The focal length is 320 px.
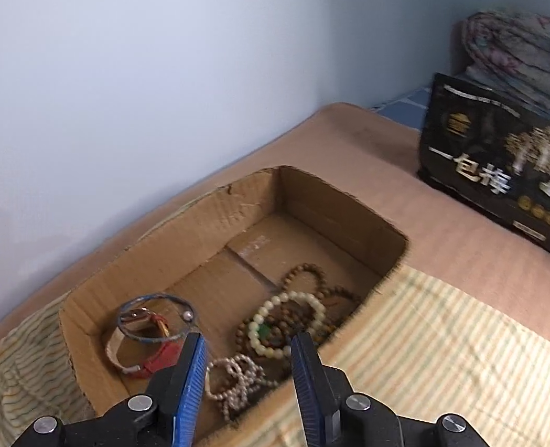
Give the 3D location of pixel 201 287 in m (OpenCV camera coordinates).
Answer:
(-0.069, 0.060, 0.293)

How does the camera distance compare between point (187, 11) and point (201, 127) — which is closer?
point (187, 11)

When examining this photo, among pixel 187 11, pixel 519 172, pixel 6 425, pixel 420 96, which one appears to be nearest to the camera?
pixel 6 425

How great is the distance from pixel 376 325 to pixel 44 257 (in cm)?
38.7

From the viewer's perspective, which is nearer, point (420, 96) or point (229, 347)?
point (229, 347)

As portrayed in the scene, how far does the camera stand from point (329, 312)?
0.259 meters

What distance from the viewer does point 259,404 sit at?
158 millimetres

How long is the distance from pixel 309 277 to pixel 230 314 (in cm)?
7.7

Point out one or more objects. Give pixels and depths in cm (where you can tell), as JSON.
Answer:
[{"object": "reddish strap", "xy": [146, 335], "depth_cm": 24.6}, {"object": "pale bead bracelet", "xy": [286, 323]}, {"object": "small pearl-like bracelet", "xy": [234, 379]}]

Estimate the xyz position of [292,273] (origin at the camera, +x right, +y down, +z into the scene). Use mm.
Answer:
(16, 45, 286)

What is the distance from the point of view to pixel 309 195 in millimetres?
318

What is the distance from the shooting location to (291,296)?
258mm

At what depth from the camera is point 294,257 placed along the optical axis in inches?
12.08

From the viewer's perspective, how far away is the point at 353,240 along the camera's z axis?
0.968 feet

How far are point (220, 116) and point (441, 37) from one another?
773 millimetres

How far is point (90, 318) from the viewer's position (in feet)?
0.809

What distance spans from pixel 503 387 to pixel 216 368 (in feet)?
0.795

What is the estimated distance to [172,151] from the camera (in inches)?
15.93
